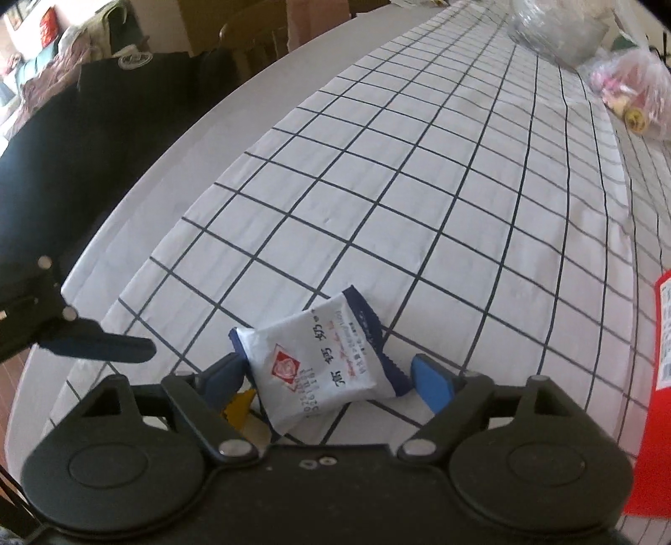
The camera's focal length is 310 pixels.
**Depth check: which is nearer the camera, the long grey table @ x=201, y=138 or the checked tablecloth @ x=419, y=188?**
the checked tablecloth

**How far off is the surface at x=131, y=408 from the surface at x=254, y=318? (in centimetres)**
11.4 cm

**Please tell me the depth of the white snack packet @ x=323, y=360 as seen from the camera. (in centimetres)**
14.7 cm

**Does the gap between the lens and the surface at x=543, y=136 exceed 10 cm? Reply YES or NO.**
YES

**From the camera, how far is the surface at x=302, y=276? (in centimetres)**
18.5 cm

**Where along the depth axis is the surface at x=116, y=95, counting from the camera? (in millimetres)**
387 mm

